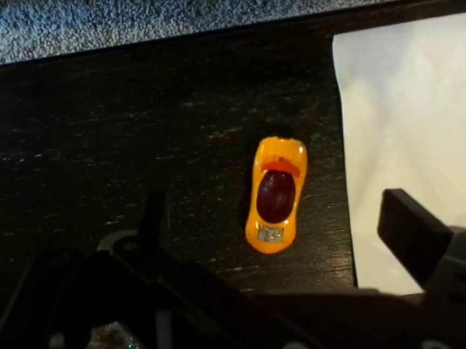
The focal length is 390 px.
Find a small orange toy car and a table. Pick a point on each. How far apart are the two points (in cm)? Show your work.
Small orange toy car: at (276, 198), depth ≈ 22.7 cm
Table: at (70, 139), depth ≈ 25.1 cm
Difference in the image plane ≈ 13.1 cm
Depth difference = 25.1 - 22.7 = 2.4 cm
Total distance = sqrt(difference in the image plane^2 + depth difference^2) = sqrt(13.1^2 + 2.4^2) = 13.3 cm
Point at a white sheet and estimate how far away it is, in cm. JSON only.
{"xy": [435, 122], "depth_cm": 23.2}
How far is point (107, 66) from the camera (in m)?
0.240
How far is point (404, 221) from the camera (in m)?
0.140
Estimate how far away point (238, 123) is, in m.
0.240
